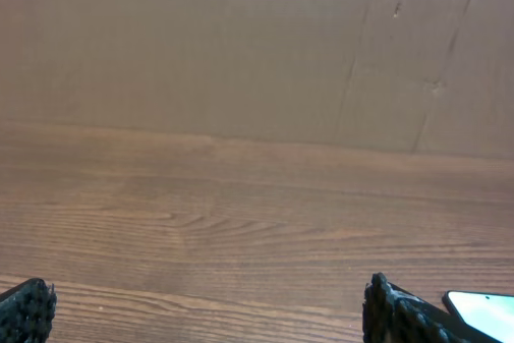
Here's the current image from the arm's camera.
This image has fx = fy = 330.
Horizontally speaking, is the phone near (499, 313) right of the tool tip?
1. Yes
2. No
1.

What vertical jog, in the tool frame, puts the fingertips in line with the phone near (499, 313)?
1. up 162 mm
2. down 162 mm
2.

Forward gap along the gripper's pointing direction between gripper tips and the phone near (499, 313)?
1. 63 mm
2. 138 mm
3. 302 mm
2.

